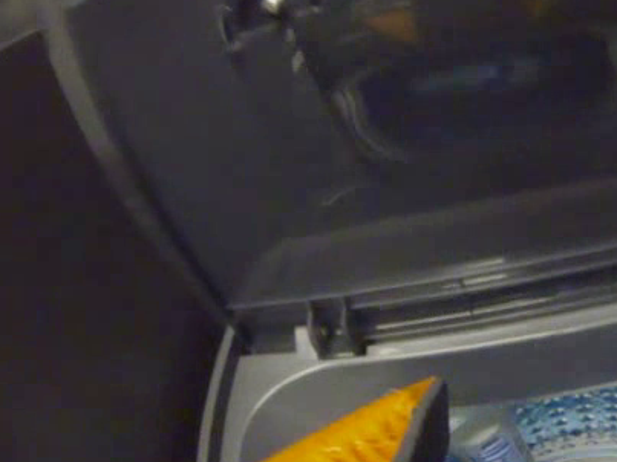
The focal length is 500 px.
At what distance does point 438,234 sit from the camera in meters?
0.226

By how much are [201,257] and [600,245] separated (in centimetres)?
20.8

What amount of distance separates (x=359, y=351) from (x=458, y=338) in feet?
0.179

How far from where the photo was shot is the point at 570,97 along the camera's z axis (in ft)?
0.540

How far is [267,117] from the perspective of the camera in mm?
205

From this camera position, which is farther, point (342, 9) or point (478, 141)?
point (478, 141)

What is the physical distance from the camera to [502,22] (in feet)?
0.495

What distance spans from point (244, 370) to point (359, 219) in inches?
5.07

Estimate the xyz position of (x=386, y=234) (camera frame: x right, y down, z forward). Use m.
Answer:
(0.037, 0.002, 0.234)

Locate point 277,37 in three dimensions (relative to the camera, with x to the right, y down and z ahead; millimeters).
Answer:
(-18, -81, 180)

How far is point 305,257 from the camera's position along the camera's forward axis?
0.835 ft

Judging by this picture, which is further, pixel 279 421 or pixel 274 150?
pixel 279 421

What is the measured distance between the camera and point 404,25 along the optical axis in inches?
6.34

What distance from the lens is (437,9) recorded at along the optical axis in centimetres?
15.4

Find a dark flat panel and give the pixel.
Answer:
[16, 268]

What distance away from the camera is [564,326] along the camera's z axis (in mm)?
214

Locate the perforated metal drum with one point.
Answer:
[567, 429]

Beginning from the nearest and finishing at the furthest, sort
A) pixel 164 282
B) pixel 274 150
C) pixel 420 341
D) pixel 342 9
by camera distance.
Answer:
1. pixel 342 9
2. pixel 274 150
3. pixel 420 341
4. pixel 164 282

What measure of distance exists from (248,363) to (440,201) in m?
0.159
